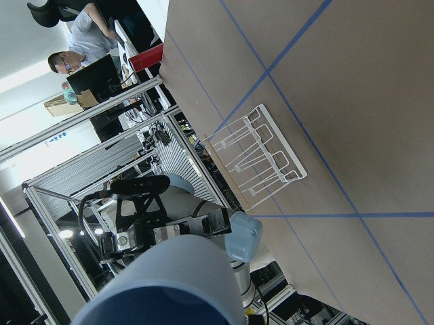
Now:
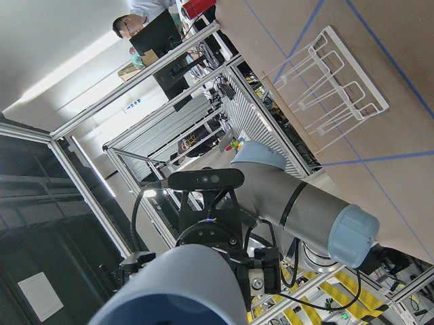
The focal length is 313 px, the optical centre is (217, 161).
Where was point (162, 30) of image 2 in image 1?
[102, 72]
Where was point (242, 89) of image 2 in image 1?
[176, 136]
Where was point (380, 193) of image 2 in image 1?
[298, 246]
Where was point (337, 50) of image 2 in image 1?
[268, 124]
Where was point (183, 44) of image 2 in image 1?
[125, 92]
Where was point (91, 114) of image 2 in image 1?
[17, 151]
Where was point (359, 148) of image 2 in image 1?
[282, 205]
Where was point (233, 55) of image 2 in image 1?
[171, 105]
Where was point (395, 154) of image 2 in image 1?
[312, 213]
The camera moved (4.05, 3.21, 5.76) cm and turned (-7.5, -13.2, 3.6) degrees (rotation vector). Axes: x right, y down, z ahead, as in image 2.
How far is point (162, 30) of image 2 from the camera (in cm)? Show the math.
In image 1: (102, 72)
Lens distortion: small
With the camera's turn undone = (102, 72) rotated by (7.5, 13.2, -3.6) degrees = (169, 38)
Disparity in y = 38 - 30 = 8 px, too small to triangulate
Depth by eye ≈ 213.6 cm
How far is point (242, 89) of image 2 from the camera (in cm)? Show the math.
In image 1: (176, 136)
Lens distortion: small
With the camera's turn undone = (176, 136) rotated by (7.5, 13.2, -3.6) degrees = (246, 95)
Disparity in y = 95 - 89 = 6 px, too small to triangulate
Depth by eye ≈ 203.1 cm
